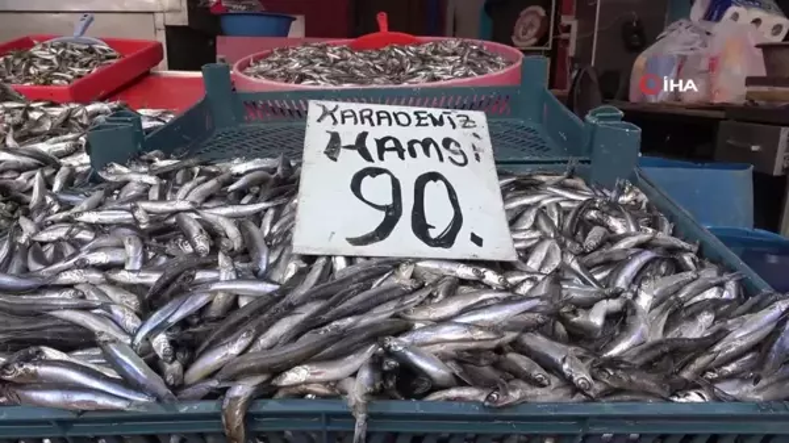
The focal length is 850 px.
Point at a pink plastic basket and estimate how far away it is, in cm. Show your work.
Location: (470, 82)
Edge pixels: (233, 79), (520, 66)
Apparent span = √((520 - 233)² + (79 - 66)²) = 287 px
True span ≈ 39.2 cm
Distance from the camera = focal length × true span / apparent span = 850 × 39.2 / 287 = 116.1 cm
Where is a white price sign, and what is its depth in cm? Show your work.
Location: (399, 186)
Edge pixels: (301, 170), (501, 204)
Apparent span = √((501 - 301)² + (204 - 170)²) = 203 px
True span ≈ 17.6 cm
Distance from the camera = focal length × true span / apparent span = 850 × 17.6 / 203 = 73.7 cm
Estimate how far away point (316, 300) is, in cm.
65.8
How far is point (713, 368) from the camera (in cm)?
62.6
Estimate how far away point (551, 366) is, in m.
0.611
